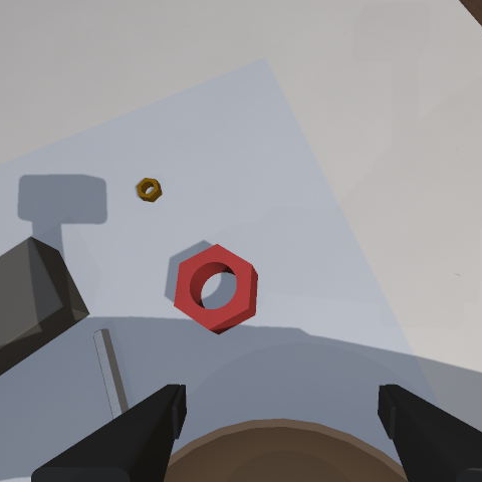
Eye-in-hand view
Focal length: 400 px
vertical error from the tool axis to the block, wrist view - Up by 10 millimetres
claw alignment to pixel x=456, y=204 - Right by 99 millimetres, then up by 66 millimetres
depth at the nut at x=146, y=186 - 246 millimetres
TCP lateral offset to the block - Left by 140 millimetres
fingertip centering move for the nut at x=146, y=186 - Left by 80 millimetres, then up by 74 millimetres
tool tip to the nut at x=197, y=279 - 84 millimetres
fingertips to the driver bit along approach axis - 53 millimetres
